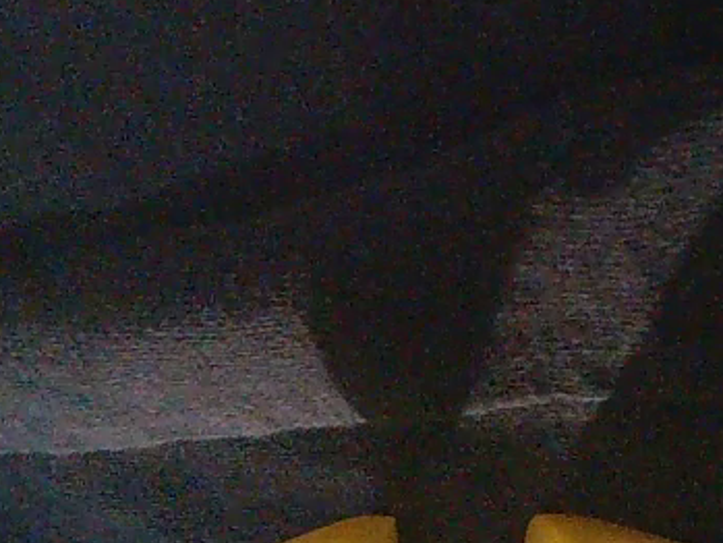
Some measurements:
Depth of pixel (249, 100) from the viewer? Answer in centimeters. Digits only.

8.0

Estimate how far pixel (610, 38) lies from pixel (249, 100) in the physical scene. Answer in centimeters. Digits only.

3.5

How far is pixel (110, 25) from where the picture was taken? Answer in centimeters. Digits only.

8.3

